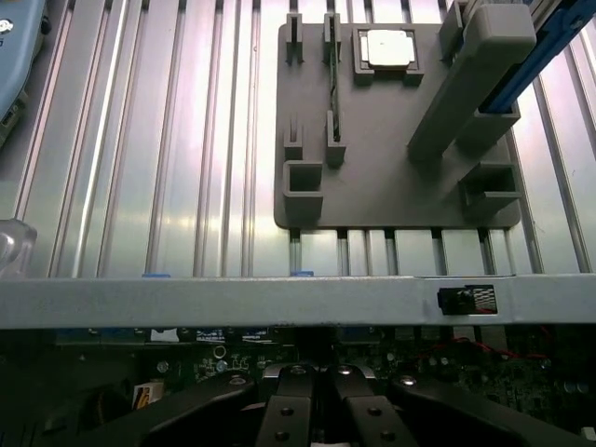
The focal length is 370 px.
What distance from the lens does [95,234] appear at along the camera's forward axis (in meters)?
0.30

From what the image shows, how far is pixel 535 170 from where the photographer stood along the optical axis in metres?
0.33

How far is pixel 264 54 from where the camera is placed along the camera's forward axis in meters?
0.37

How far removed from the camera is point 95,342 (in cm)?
15.9

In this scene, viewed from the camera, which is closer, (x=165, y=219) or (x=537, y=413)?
(x=537, y=413)

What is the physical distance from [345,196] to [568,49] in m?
0.29

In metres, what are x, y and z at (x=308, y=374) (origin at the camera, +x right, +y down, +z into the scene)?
(0.003, 0.044, 0.110)

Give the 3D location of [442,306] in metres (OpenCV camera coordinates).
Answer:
(0.049, 0.027, 0.123)

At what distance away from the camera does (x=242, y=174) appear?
0.32 metres

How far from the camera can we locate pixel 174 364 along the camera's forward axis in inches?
10.14

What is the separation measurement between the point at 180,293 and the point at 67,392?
10.9cm

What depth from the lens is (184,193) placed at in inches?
12.51

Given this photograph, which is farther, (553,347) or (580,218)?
(580,218)

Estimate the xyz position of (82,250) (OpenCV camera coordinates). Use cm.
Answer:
(-17.8, 1.9, 30.2)

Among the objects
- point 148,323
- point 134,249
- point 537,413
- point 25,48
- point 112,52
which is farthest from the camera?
point 112,52

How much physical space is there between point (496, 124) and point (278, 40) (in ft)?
0.73

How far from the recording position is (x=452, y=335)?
24.1 centimetres

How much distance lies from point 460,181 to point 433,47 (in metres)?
0.15

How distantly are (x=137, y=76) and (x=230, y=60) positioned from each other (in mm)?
93

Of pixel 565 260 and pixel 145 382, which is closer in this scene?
pixel 145 382

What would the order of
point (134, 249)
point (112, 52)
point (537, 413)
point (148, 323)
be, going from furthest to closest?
point (112, 52), point (134, 249), point (537, 413), point (148, 323)

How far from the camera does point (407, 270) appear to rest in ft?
0.98

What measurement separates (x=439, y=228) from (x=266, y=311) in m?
0.23
